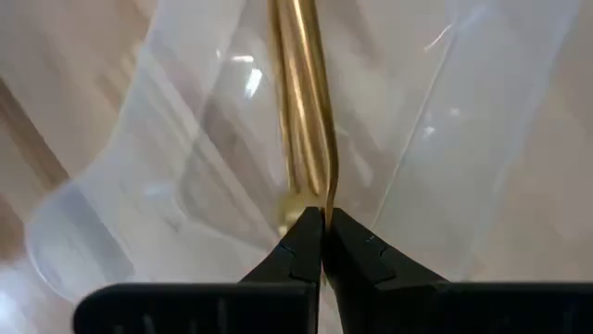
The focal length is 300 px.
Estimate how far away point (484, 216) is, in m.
0.171
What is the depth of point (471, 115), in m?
0.171
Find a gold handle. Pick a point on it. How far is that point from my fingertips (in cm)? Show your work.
Where the fingertips would meet: pixel (326, 222), depth ~ 11.0 cm
Gold handle: pixel (301, 110), depth ~ 15.2 cm
Ahead = object depth - fingertip depth = 15.2 - 11.0 = 4.2 cm
Right of the fingertips ~ -0.9 cm
Down from the fingertips ~ -4.9 cm
Straight-line distance = sqrt(ahead**2 + right**2 + down**2) = sqrt(4.2**2 + (-0.9)**2 + (-4.9)**2) = 6.5 cm
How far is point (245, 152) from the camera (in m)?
0.182
